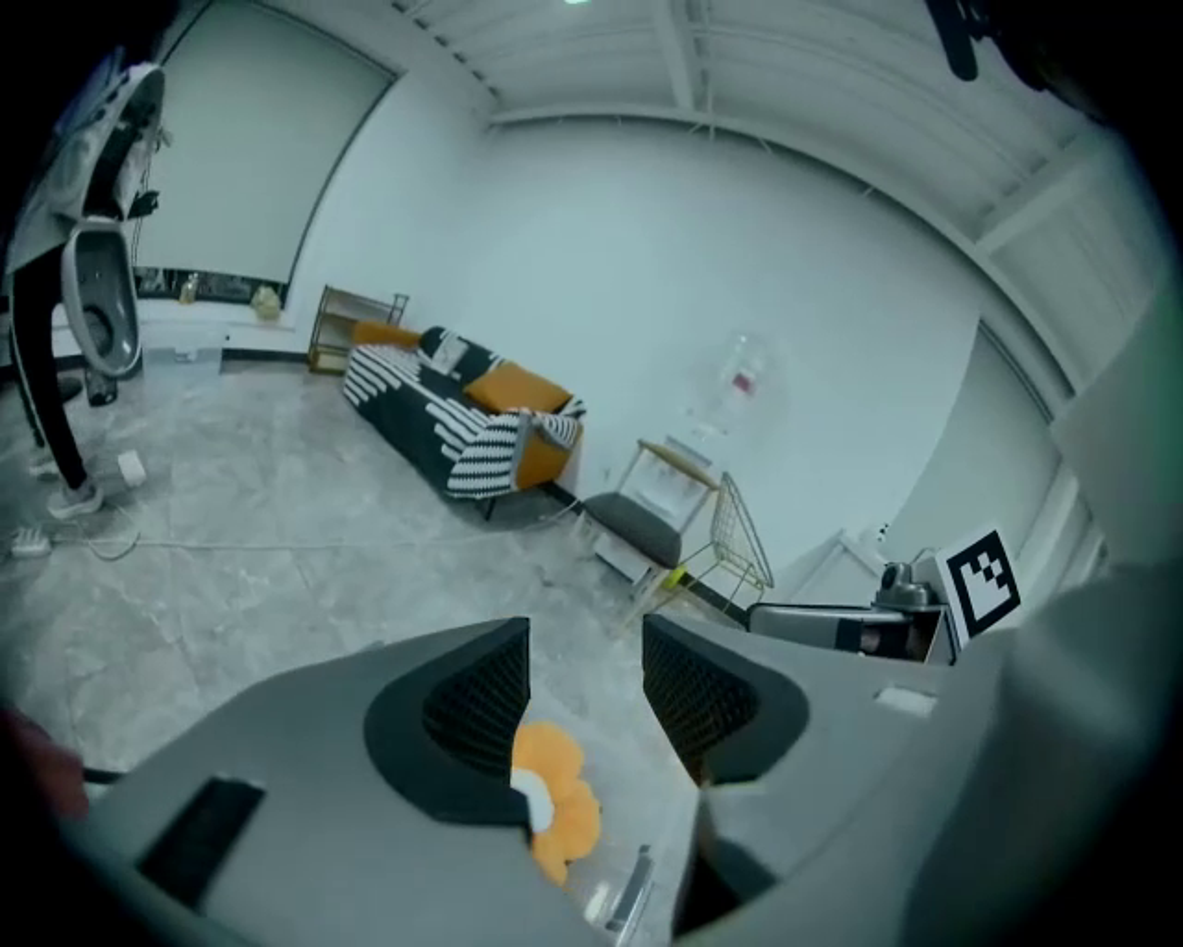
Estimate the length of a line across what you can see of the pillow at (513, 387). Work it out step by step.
Physical size: about 55.8 cm
Opposite edges: (466, 387), (559, 387)
Apparent size = 559 - 466 = 93 px
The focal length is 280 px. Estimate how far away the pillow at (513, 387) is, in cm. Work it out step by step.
Distance from the camera = focal length * physical size / apparent size = 280 * 55.8 / 93 = 168.0 cm
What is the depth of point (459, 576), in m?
0.951
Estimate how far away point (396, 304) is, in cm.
201.1
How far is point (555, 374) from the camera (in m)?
1.715
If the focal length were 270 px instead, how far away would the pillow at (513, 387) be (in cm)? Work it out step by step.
Distance from the camera = focal length * physical size / apparent size = 270 * 55.8 / 93 = 162.0 cm
